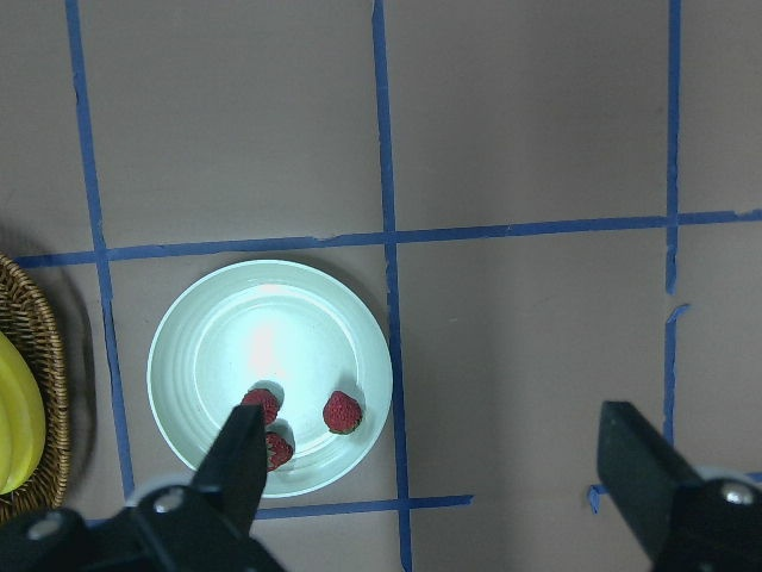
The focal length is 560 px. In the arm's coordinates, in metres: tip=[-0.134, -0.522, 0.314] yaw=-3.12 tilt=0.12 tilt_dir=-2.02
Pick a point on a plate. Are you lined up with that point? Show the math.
Plate: at (274, 334)
Where the gripper would land: (393, 293)
Offset right in the image ≈ -0.099 m
Offset up in the image ≈ -0.032 m
Image right, in the arm's axes = (cos(yaw), sin(yaw)) = (cos(-3.12), sin(-3.12)) = (-1.000, -0.022)
Image up, in the arm's axes = (-sin(yaw), cos(yaw)) = (0.022, -1.000)
Move = offset right · image right + offset up · image up = -0.099 · (-1.000, -0.022) + (-0.032) · (0.022, -1.000) = (0.098, 0.034) m
Target = tip + move = (-0.134, -0.522) + (0.098, 0.034) = (-0.036, -0.488) m
Length of the move = √(0.098² + 0.034²) = 0.104 m
Lined up (within 0.02 m)? 0.104 ≥ 0.02, so no
